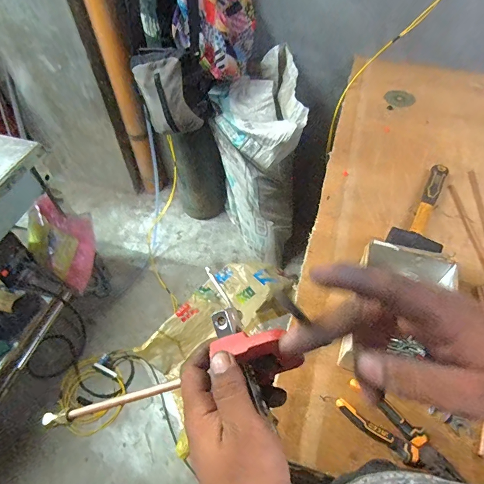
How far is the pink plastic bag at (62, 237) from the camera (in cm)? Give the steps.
Edges: (42, 194), (82, 294)
Actual size ~ 40.9 cm
Size in the image = sqrt((82 - 42)**2 + (294 - 194)**2) = 108 px
Focal length ~ 350 px
Depth = focal length * actual size / size in the image = 350 * 40.9 / 108 = 132.5 cm
